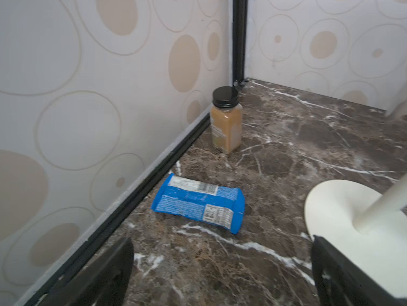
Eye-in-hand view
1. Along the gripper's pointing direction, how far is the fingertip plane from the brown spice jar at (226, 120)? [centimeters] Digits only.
20.7
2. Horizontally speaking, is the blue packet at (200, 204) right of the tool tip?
No.
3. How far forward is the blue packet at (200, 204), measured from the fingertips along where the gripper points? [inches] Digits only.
5.2
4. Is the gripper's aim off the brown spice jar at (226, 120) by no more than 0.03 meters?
Yes.
